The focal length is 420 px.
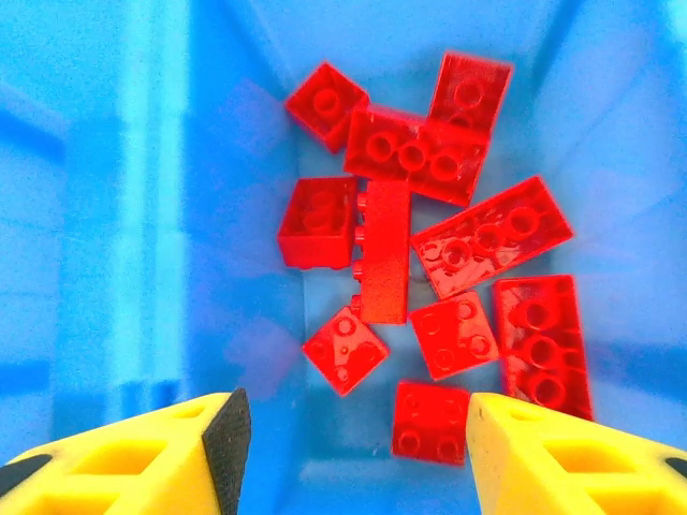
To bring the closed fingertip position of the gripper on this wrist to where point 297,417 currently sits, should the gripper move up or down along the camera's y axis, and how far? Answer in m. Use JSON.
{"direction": "down", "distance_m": 0.038}

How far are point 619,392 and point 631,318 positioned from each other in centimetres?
3.2

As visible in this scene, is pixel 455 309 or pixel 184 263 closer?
pixel 184 263

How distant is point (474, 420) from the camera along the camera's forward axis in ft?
0.287

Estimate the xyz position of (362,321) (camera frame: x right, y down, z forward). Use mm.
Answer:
(6, 30, 200)

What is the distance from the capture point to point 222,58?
5.92 inches

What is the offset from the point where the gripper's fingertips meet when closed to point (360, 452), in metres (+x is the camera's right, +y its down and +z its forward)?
(0.004, 0.059, 0.109)

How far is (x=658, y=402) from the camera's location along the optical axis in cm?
12.5

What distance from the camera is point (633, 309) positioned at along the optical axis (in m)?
0.135

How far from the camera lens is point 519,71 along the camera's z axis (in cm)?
21.2

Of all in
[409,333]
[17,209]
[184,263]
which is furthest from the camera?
[17,209]

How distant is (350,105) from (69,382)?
22.0 centimetres

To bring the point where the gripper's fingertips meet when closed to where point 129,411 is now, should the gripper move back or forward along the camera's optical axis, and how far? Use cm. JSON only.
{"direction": "forward", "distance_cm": 2.0}

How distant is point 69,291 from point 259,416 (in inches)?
6.65

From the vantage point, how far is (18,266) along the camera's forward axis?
0.224m

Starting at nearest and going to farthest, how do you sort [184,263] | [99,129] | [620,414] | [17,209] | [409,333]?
[184,263] → [620,414] → [409,333] → [17,209] → [99,129]

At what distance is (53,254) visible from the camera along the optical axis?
0.245m

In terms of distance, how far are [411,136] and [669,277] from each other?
0.117 m

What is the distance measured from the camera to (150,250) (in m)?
0.119

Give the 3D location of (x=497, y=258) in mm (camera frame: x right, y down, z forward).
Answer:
(66, 0, 186)

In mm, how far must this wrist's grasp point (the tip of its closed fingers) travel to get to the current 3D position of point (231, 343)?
60

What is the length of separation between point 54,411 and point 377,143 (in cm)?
23.2

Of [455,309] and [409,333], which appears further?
[409,333]

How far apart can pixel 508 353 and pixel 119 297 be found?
0.496ft

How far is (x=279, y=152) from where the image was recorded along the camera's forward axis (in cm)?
20.1

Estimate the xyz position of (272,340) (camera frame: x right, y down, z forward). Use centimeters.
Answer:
(-3.1, 3.4, 17.2)

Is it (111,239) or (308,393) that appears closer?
(308,393)
